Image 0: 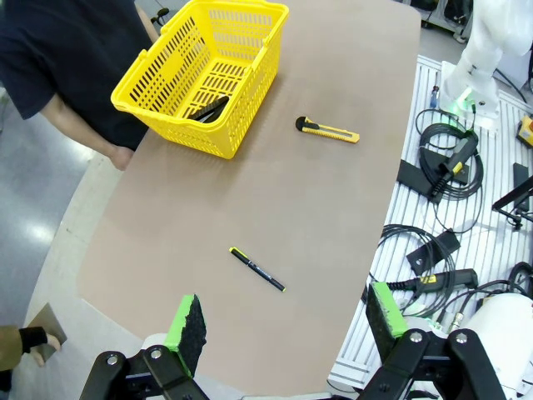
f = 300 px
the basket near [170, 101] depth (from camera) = 66.3 centimeters
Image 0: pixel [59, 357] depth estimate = 136.8 centimeters
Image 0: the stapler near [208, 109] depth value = 65.9 centimeters
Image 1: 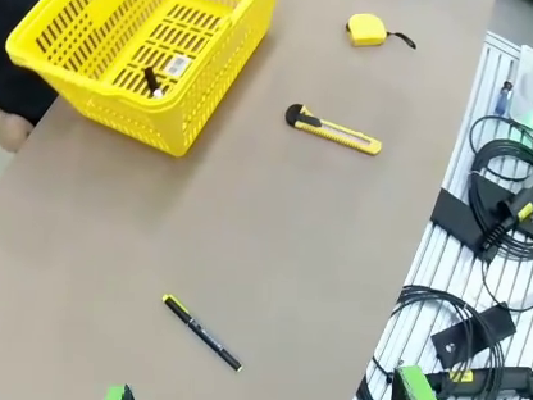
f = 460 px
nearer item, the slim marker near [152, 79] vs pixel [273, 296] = Pixel [273, 296]
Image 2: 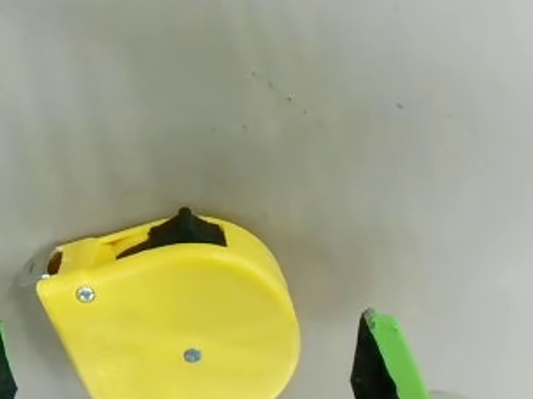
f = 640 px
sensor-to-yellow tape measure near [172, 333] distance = 14.8 centimeters
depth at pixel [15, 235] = 15.5 centimeters
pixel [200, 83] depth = 14.6 centimeters
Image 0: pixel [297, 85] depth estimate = 70.4 centimeters
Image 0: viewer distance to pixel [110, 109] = 74.5 centimeters
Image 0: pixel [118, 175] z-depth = 171.8 centimeters
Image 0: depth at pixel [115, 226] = 63.6 centimeters
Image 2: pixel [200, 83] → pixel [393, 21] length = 4.9 centimeters
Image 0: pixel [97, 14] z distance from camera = 55.2 centimeters
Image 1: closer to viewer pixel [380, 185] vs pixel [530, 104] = Pixel [380, 185]
